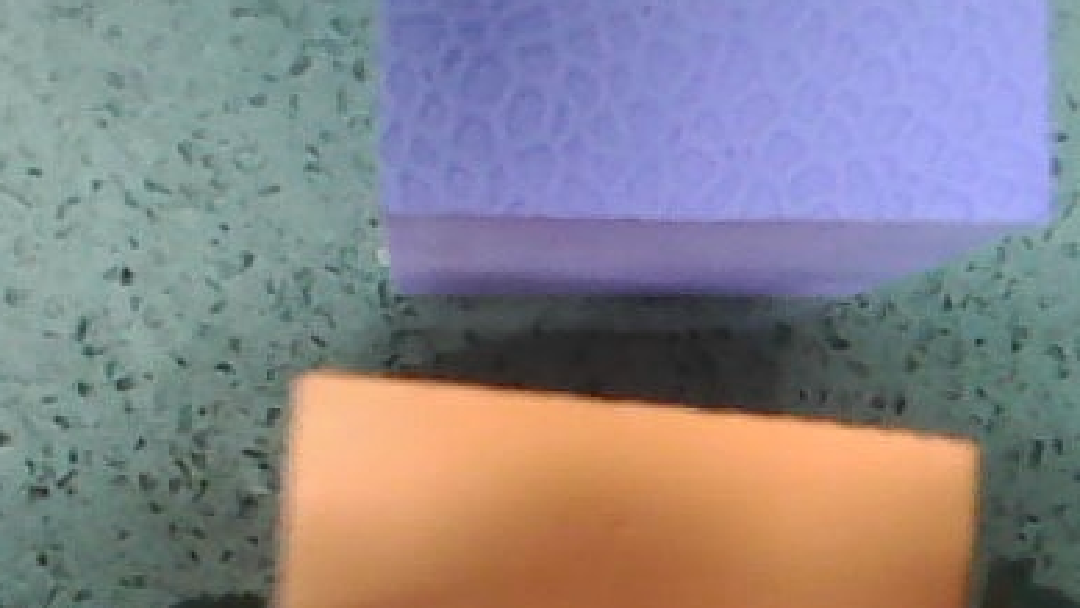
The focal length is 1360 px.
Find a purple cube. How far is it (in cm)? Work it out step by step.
Pixel: (714, 12)
Edge pixels: (384, 27), (1045, 27)
Size in pixels = 1045 − 384 = 661 px
True size ≈ 5.9 cm
Depth = focal length × true size / size in pixels = 1360 × 5.9 / 661 = 12.1 cm
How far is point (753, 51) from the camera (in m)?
0.121
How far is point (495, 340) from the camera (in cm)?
17.5
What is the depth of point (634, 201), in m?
0.119
